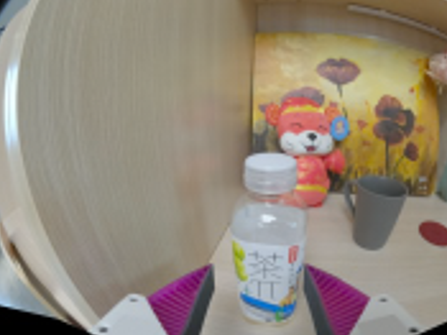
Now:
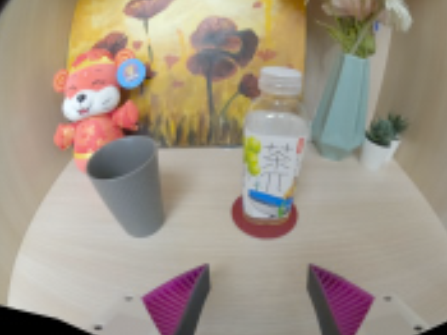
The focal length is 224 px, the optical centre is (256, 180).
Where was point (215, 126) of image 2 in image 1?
[389, 179]
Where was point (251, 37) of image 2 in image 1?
[410, 115]
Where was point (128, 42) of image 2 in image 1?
[325, 100]
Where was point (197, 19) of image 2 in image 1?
[378, 95]
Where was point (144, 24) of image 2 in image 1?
[338, 88]
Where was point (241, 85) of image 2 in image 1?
[405, 150]
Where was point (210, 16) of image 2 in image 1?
[386, 95]
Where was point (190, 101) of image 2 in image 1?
[374, 158]
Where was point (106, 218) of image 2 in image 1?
[334, 239]
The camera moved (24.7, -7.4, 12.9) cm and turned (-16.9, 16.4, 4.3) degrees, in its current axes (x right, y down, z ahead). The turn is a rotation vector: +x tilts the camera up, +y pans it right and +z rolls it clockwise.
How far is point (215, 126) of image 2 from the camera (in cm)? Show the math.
In image 1: (389, 179)
Lens distortion: too large to triangulate
Estimated depth: about 39.8 cm
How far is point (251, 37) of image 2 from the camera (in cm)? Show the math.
In image 1: (410, 115)
Lens distortion: too large to triangulate
Estimated depth: about 33.0 cm
